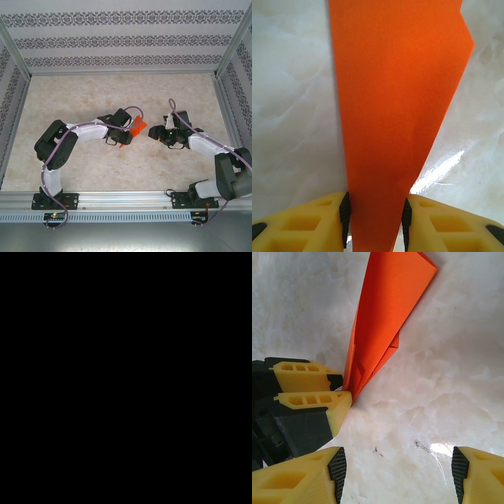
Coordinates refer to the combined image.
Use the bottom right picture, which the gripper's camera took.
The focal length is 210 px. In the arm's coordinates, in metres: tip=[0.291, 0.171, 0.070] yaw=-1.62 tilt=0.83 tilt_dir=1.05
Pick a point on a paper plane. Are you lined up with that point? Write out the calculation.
Paper plane: at (387, 304)
Where the gripper would land, going straight down: (463, 424)
Offset right in the image: about -0.060 m
Offset up in the image: about 0.082 m
Image right, in the arm's axes = (cos(yaw), sin(yaw)) = (cos(-1.62), sin(-1.62)) = (-0.049, -0.999)
Image up, in the arm's axes = (-sin(yaw), cos(yaw)) = (0.999, -0.049)
Move = offset right * image right + offset up * image up = -0.060 * (-0.049, -0.999) + 0.082 * (0.999, -0.049) = (0.085, 0.056) m
New position = tip + move = (0.291, 0.171) + (0.085, 0.056) = (0.376, 0.227) m
Length of the move = sqrt(0.085^2 + 0.056^2) = 0.102 m
Lined up (within 0.02 m)? 0.102 >= 0.02, so no
